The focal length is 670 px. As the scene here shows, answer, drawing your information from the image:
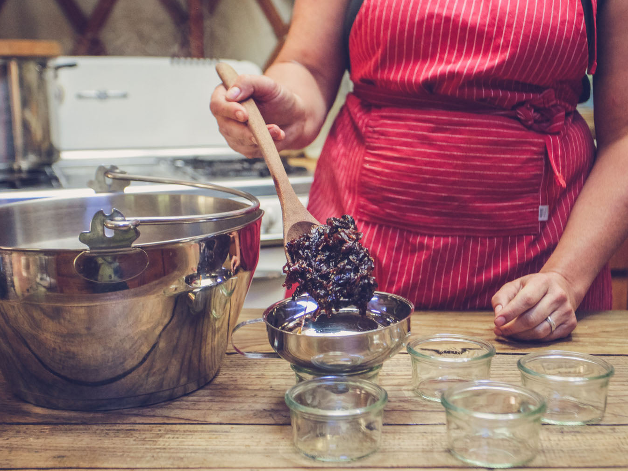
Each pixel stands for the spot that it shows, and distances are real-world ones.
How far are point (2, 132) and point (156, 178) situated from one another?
3.49 feet

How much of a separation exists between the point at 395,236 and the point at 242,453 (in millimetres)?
465

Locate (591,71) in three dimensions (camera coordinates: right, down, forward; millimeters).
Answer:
(346, -205, 838)

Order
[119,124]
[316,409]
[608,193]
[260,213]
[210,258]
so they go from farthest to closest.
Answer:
1. [119,124]
2. [608,193]
3. [260,213]
4. [210,258]
5. [316,409]

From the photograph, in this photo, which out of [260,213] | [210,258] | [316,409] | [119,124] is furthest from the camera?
[119,124]

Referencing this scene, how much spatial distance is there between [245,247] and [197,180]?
99 centimetres

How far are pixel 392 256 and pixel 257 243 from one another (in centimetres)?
30

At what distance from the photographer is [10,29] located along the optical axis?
2.12 metres

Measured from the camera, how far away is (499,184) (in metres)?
0.85

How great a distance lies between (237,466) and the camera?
0.47 m

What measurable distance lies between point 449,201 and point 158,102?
1262 millimetres

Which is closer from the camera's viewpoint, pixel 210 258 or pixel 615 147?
pixel 210 258

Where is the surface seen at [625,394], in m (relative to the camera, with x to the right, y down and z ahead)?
(0.27, 0.14, 0.58)

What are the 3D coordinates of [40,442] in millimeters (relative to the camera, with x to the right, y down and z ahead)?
(-209, 158, 514)

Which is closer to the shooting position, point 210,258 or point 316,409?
point 316,409

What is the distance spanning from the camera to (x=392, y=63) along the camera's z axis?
871 millimetres

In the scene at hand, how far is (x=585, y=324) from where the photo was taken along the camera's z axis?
0.77 m

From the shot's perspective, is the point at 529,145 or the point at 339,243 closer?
the point at 339,243

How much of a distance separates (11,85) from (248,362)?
1187mm

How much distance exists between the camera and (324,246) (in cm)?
60

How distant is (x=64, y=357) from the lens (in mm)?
551

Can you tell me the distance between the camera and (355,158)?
93cm

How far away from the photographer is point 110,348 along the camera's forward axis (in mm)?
547
